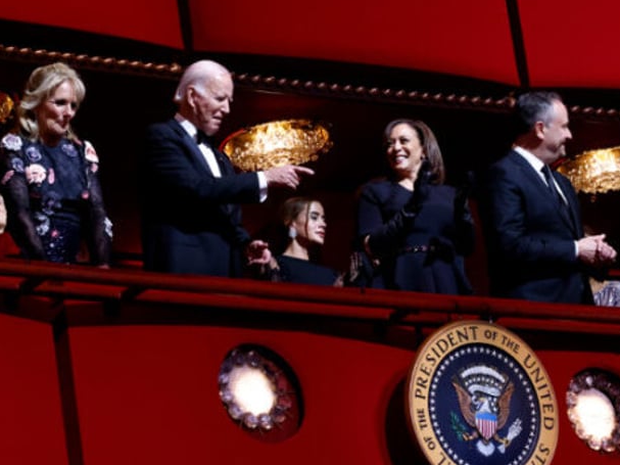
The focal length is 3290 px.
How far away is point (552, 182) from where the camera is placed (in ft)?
39.5

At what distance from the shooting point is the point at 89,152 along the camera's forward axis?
11118mm

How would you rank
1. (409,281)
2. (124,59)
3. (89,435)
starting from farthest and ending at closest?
(124,59) → (409,281) → (89,435)

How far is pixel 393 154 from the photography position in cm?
1198

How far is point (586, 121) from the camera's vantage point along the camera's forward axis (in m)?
15.7

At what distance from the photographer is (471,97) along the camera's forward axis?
15.1 m

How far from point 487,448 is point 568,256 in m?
0.88

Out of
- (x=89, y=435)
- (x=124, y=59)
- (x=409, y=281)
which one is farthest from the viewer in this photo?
(x=124, y=59)

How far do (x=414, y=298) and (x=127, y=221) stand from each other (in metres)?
6.15

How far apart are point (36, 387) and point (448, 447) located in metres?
1.55

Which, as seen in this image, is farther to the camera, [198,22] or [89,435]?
[198,22]

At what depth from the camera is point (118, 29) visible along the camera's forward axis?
1349cm

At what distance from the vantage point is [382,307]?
10.9 m

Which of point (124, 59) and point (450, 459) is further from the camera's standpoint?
point (124, 59)

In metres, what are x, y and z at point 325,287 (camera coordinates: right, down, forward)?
(0.05, 0.18, 10.72)

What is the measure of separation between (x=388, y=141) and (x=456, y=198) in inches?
24.7

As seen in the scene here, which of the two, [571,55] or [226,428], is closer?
[226,428]

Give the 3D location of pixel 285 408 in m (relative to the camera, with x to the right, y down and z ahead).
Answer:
(-0.08, 0.57, 10.69)

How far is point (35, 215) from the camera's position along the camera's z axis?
34.9 feet

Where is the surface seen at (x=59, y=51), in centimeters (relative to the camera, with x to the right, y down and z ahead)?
(-104, -75, 1362)

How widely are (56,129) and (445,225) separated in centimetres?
158

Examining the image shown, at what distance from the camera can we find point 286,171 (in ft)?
35.4

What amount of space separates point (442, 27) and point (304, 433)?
179 inches
